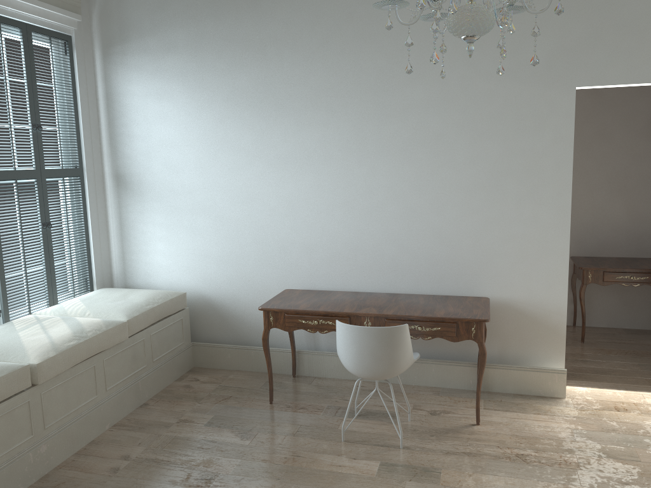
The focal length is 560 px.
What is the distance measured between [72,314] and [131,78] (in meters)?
1.84

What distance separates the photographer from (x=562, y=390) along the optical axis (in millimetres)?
3711

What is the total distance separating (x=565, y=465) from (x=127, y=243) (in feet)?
11.4

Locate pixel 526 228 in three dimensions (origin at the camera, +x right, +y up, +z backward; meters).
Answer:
(1.32, 0.10, -3.71)

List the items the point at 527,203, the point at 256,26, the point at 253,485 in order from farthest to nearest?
the point at 256,26, the point at 527,203, the point at 253,485

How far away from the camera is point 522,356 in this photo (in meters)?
3.84

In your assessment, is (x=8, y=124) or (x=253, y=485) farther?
(x=8, y=124)

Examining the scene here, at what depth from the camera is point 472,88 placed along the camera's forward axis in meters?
3.67

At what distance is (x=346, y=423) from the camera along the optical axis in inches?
135

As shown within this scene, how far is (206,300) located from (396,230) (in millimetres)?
1608

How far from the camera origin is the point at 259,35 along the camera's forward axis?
4.00m

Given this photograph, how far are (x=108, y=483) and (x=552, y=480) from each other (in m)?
2.22

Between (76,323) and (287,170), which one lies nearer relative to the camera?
(76,323)

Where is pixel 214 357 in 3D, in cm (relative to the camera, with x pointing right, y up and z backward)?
(-86, -88, -439)

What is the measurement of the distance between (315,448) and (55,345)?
5.02 ft

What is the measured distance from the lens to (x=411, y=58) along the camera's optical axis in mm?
3744

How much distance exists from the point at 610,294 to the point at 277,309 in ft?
10.8

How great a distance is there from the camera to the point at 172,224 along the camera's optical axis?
4.42m

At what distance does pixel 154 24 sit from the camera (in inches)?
166

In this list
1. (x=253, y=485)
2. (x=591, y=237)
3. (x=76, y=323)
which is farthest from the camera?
(x=591, y=237)

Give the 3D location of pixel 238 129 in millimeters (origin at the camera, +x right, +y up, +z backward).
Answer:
(-644, 845, -4151)

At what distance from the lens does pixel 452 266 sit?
12.7 feet
